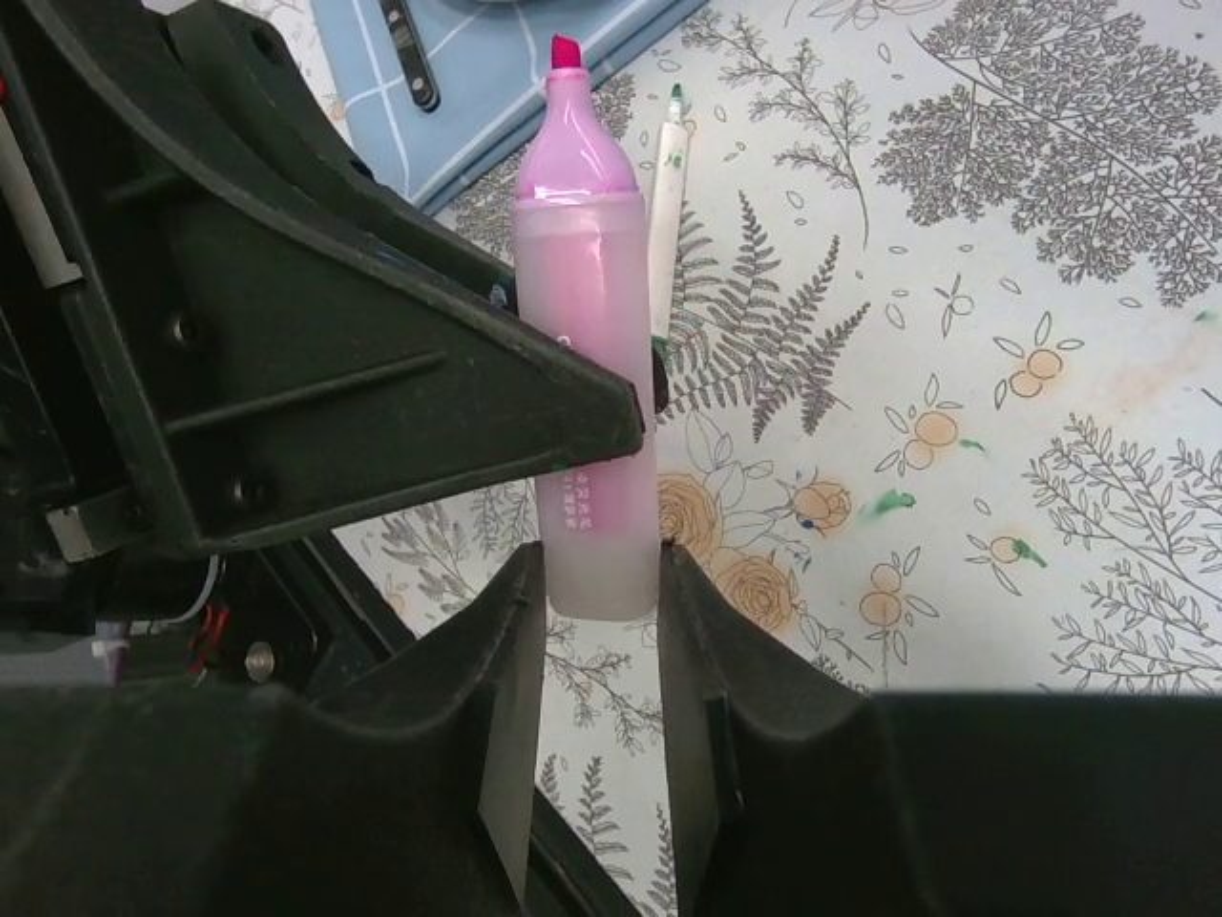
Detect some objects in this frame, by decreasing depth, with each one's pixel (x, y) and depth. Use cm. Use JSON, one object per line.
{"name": "black utility knife", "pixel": [422, 88], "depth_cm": 36.3}
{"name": "blue checkered cloth", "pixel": [489, 63], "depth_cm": 35.1}
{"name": "white marker pen", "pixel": [671, 169], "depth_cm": 29.8}

